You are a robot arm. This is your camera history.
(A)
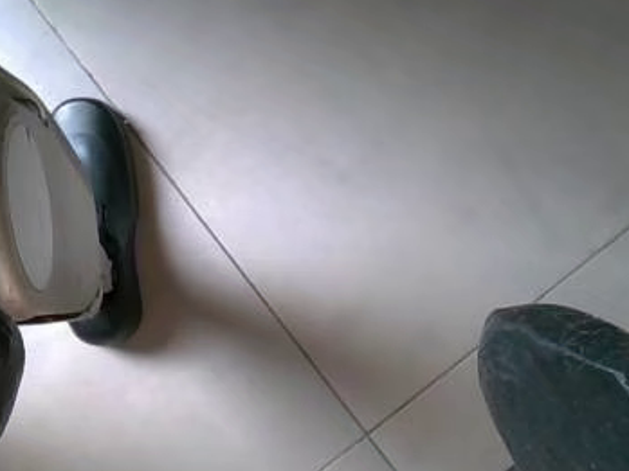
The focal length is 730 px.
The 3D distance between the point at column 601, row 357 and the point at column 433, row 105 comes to 22.4 inches.
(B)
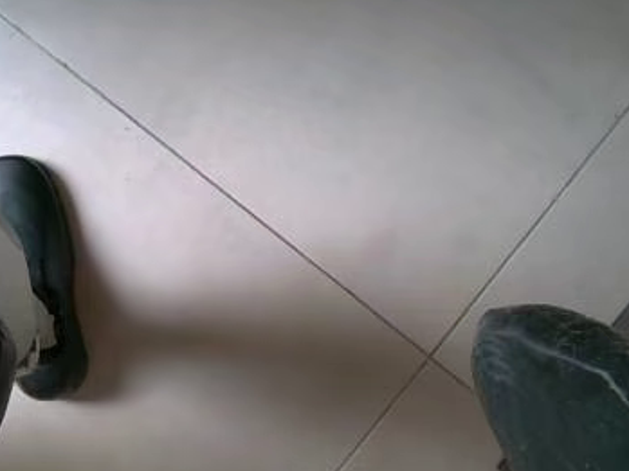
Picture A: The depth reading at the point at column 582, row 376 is 3.1 inches.
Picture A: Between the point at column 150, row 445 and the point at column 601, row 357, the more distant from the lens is the point at column 150, row 445.
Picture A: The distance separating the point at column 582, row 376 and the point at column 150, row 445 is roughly 22.7 inches.
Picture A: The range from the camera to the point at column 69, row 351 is 22.8 inches.
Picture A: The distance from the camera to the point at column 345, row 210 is 24.5 inches.
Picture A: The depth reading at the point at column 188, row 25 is 23.2 inches.
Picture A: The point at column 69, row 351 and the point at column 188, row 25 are 11.2 inches apart.
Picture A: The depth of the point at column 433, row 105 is 24.8 inches.
